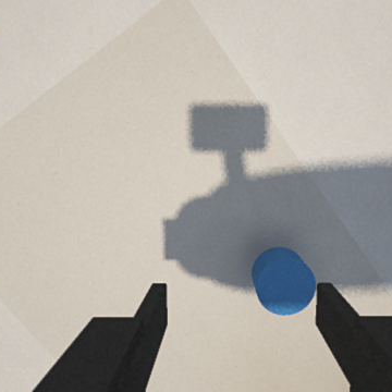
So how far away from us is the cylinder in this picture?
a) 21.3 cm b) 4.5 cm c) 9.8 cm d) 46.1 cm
a
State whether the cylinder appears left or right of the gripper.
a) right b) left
a
